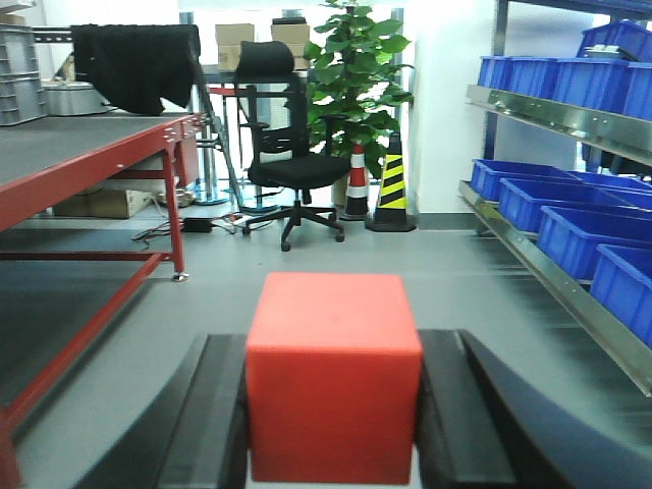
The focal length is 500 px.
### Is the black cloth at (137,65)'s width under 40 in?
yes

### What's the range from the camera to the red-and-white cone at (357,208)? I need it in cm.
approximately 342.8 cm

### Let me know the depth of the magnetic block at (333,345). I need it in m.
approximately 0.088 m

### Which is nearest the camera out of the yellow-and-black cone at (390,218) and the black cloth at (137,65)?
the black cloth

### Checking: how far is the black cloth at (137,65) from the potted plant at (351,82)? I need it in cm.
approximately 133.5 cm

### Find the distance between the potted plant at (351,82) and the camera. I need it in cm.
approximately 324.2 cm

